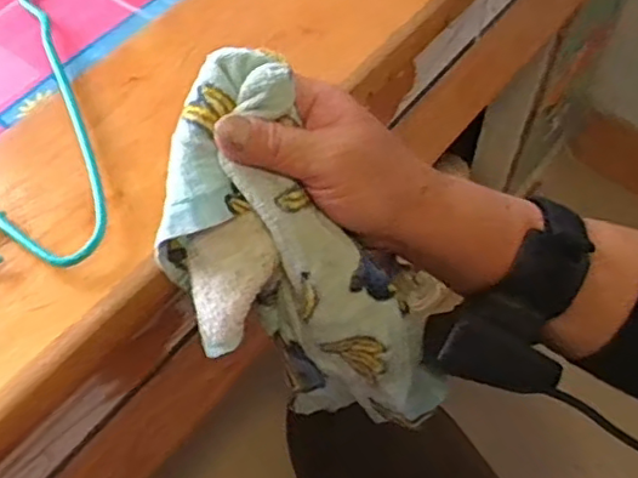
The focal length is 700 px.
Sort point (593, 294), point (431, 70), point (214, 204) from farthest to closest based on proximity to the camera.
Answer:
point (431, 70)
point (593, 294)
point (214, 204)

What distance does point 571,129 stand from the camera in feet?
4.252

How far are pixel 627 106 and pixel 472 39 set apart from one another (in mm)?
732

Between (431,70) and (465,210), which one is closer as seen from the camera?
(465,210)

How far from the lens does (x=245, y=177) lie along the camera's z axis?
319 mm

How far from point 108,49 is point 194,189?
0.551 feet

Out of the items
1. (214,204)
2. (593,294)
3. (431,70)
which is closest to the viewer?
(214,204)

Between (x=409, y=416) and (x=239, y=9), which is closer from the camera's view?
(x=409, y=416)

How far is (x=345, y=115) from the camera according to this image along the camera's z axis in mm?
330

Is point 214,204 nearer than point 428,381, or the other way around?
point 214,204

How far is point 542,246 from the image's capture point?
353mm

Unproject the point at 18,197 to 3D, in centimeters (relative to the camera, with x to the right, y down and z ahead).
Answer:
(-16.1, -2.3, 37.2)

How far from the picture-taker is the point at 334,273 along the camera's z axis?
1.112 ft

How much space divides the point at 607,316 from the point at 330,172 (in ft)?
0.529

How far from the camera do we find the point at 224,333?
0.339m

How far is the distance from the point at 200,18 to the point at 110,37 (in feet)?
0.196

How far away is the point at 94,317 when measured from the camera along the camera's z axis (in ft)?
1.097

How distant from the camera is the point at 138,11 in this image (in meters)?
0.463

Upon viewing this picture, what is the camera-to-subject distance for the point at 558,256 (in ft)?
1.157

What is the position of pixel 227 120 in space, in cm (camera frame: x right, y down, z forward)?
(-4.0, -5.2, 30.6)

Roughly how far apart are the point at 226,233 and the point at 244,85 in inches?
2.74

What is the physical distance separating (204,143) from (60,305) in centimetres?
10.7

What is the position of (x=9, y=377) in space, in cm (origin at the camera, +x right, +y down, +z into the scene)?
(-14.3, 6.4, 31.8)
